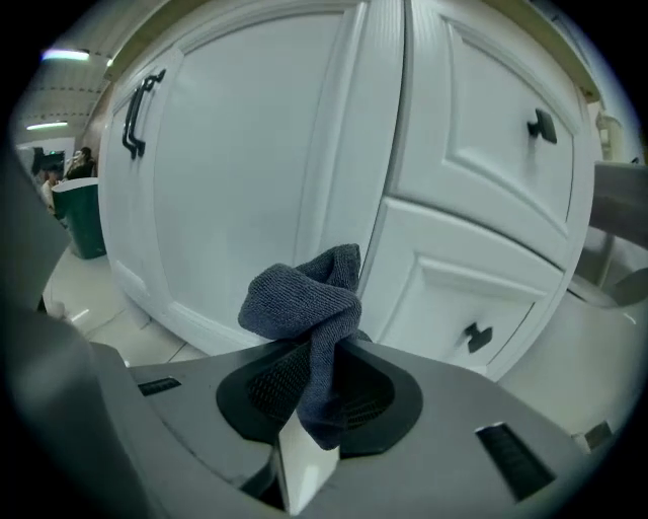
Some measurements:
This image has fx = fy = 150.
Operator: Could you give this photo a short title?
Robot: Gripper Holding Cloth by White Cabinets
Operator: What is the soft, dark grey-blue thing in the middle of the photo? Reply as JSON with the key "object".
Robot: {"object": "cloth"}
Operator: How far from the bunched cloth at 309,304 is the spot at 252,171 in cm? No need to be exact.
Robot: About 9 cm.
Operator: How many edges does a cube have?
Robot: 12 edges
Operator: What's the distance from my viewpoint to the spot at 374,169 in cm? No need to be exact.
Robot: About 8 cm.
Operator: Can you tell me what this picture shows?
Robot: A wide-angle view from a gripper shows it holding a dark grey-blue cloth in front of white cabinets with dark handles, with a green bin and people in the background.
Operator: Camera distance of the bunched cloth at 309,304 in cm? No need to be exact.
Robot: About 8 cm.
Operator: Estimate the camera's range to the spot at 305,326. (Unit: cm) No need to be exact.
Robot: About 8 cm.
